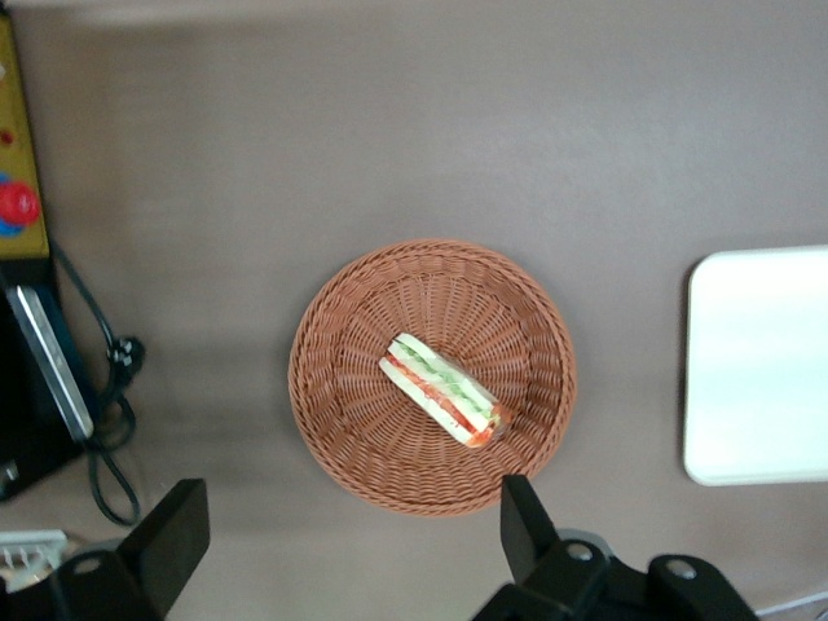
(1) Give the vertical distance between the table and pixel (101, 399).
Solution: approximately 2.1cm
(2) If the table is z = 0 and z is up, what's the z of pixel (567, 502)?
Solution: approximately 0.0cm
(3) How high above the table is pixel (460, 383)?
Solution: approximately 9.9cm
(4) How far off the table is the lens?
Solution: approximately 55.6cm
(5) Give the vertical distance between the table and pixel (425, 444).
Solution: approximately 1.8cm
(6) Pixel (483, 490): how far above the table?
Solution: approximately 4.9cm
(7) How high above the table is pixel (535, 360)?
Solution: approximately 1.9cm
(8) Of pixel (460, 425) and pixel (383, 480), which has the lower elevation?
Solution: pixel (383, 480)
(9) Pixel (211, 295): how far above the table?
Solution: approximately 0.0cm
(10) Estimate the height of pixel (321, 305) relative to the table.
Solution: approximately 5.4cm
